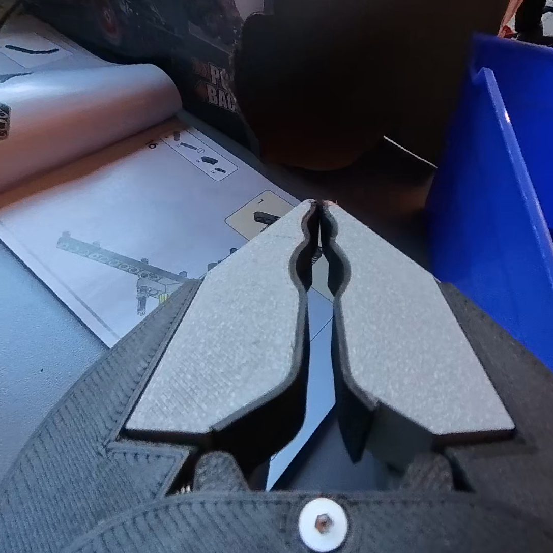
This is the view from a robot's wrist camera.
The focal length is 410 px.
<question>depth of the open instruction booklet at (87, 178)
I need it in centimetres. Digits only.</question>
<answer>23.8</answer>
<question>Is the spot at pixel (484, 140) more in the foreground than the spot at pixel (212, 117)?</question>
<answer>Yes</answer>
<question>What's the depth of the spot at pixel (378, 281) in this frame? I need it in centimetres. Digits only.</question>
<answer>9.5</answer>
<question>Can you tell how far the spot at pixel (4, 435) is from the camera? I need it in centimetres. Digits only.</question>
<answer>16.5</answer>
